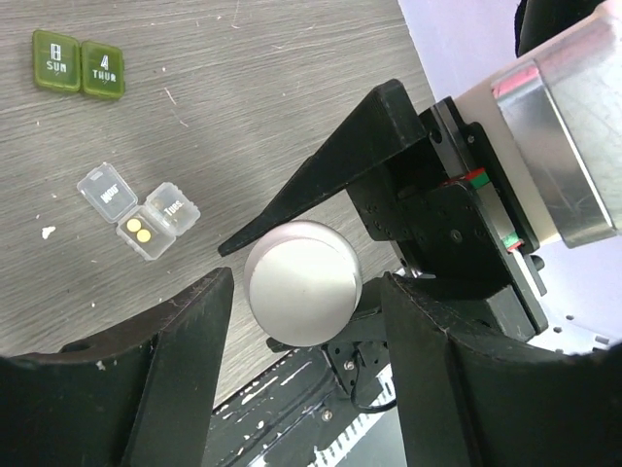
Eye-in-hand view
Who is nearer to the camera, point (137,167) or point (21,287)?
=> Point (21,287) is the nearer one.
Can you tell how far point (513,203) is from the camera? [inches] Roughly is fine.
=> The depth is 5 in.
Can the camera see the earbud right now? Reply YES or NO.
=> NO
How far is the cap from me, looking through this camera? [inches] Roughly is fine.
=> The camera is 5 in from the cap.
